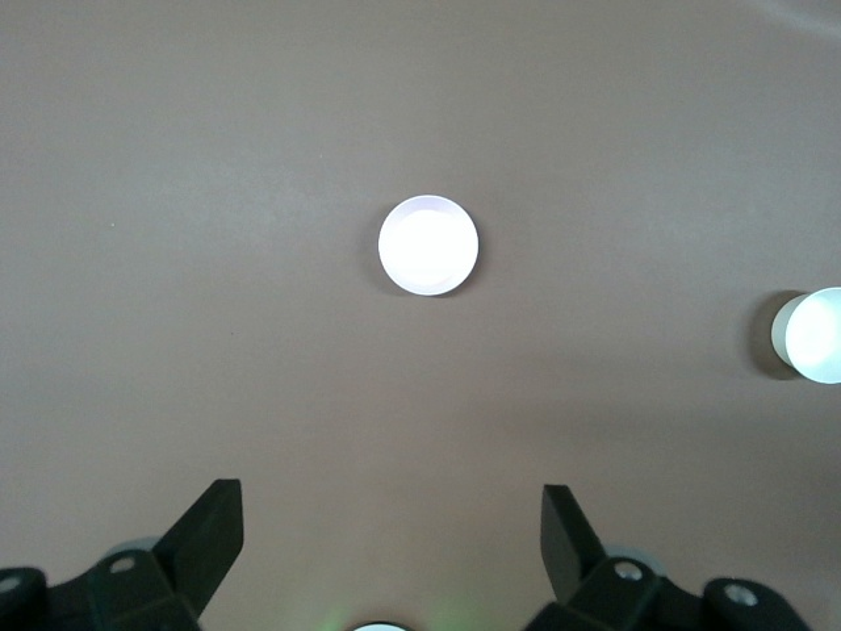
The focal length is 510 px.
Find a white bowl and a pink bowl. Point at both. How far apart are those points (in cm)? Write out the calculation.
White bowl: pixel (810, 337), depth ≈ 61.7 cm
Pink bowl: pixel (426, 246), depth ≈ 65.6 cm
Difference in the image plane ≈ 48.3 cm
Depth difference = 65.6 − 61.7 = 3.9 cm
Straight-line distance = √(difference in the image plane² + depth difference²) = √(48.3² + 3.9²) = 48.5 cm
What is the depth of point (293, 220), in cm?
65.4
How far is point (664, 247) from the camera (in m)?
0.653
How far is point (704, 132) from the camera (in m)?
0.638
